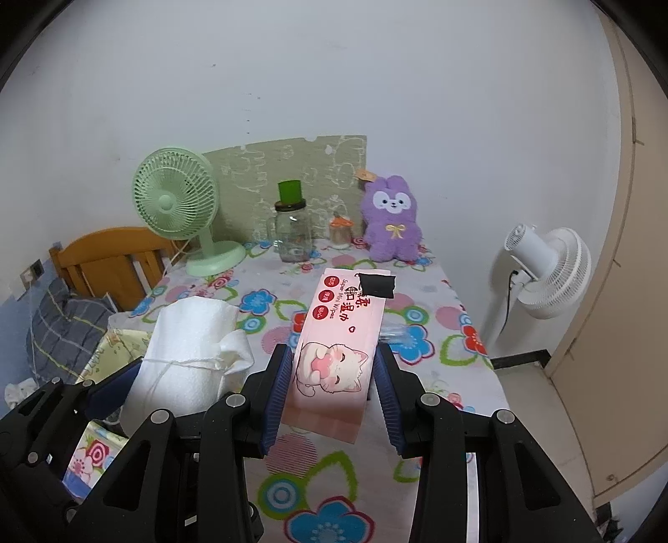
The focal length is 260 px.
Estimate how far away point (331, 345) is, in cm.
12.4
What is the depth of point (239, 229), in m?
0.720
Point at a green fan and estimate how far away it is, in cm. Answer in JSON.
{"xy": [175, 185], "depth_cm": 41.9}
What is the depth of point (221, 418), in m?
0.068
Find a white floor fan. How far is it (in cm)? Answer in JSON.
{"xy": [553, 277], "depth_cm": 50.5}
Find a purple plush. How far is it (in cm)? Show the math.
Position in the image: (388, 204)
Edges: (366, 222), (416, 216)
Apparent size = √((416 − 366)² + (222 − 216)²) = 50 px
Real size ≈ 12.1 cm
Distance = focal length × real size ÷ apparent size = 260 × 12.1 ÷ 50 = 62.9 cm
